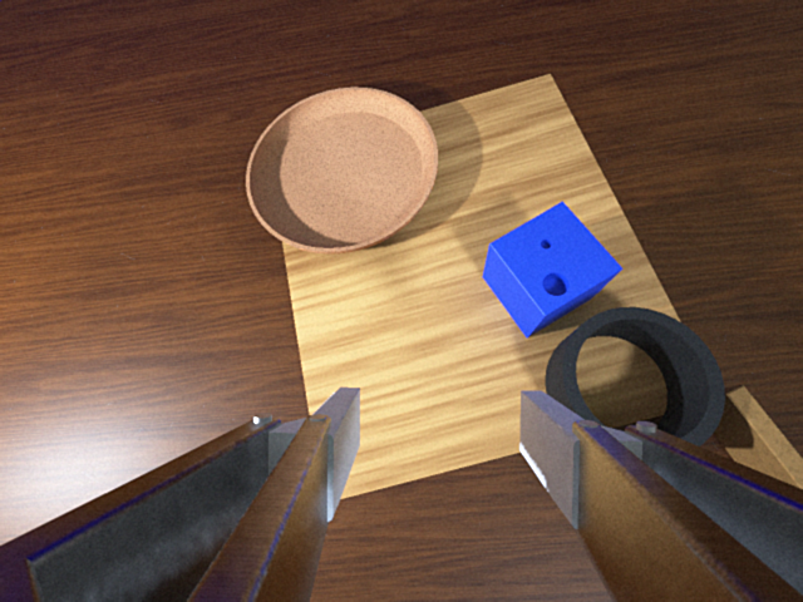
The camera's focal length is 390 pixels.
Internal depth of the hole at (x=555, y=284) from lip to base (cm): 1 centimetre
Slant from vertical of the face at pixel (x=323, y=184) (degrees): 90°
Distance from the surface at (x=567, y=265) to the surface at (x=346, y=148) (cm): 24 centimetres
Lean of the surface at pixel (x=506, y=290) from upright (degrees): 0°
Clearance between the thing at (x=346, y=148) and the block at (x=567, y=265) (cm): 7 centimetres
